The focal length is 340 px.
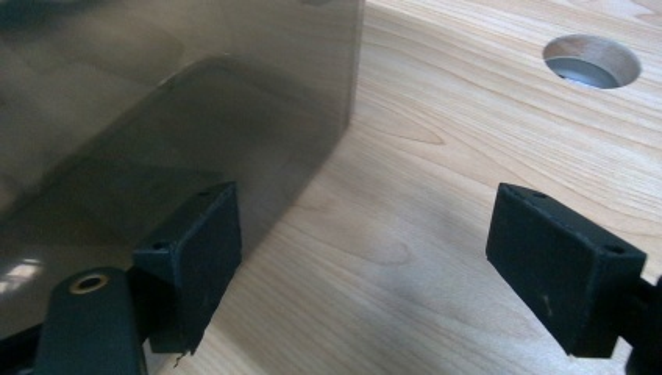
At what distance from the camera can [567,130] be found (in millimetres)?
169

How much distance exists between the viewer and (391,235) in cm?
14.6

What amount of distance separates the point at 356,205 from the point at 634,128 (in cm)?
14.3

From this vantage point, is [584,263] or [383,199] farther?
[383,199]

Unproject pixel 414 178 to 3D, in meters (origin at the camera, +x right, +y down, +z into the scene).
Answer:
(0.040, -0.004, 0.161)

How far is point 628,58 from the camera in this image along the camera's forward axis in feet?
0.639

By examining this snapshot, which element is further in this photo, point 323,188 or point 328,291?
point 323,188

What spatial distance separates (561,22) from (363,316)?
22.5 centimetres

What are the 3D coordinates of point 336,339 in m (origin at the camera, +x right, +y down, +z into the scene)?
(0.002, 0.056, 0.125)

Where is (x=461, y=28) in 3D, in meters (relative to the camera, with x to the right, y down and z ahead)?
(0.086, -0.104, 0.222)

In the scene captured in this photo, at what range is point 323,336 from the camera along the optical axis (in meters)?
0.126

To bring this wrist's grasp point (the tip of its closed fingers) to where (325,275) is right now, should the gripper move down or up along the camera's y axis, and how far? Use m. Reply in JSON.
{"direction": "down", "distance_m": 0.030}

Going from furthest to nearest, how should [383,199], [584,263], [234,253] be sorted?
[383,199] > [234,253] > [584,263]

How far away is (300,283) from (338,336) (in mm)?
25

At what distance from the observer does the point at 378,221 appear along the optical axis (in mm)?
150

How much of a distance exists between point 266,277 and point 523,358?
99 millimetres

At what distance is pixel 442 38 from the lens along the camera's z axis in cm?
21.8

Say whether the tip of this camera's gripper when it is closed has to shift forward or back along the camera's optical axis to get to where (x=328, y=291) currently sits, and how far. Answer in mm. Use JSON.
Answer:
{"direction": "forward", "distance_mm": 23}

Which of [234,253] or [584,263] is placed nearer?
[584,263]

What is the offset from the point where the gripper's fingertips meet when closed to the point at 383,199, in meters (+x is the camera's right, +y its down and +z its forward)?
(0.015, -0.001, 0.044)

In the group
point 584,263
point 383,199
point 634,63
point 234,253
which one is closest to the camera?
point 584,263

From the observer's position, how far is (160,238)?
0.068m

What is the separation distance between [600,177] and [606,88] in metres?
0.073

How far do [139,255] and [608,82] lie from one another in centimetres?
24.8

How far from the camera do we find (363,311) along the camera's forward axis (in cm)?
12.9

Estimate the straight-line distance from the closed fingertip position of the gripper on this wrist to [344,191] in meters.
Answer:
0.048

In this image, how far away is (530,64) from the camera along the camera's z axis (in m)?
0.198
